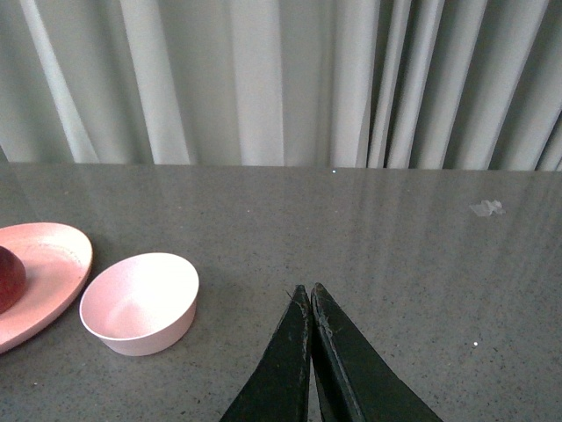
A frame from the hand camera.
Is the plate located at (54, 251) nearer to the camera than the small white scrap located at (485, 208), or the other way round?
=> the plate
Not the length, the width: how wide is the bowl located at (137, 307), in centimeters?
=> about 11.9 cm
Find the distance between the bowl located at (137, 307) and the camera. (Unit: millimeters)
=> about 402 mm
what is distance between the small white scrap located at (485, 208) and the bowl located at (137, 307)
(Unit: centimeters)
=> about 55.6 cm
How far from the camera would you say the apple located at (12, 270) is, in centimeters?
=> about 39.9 cm
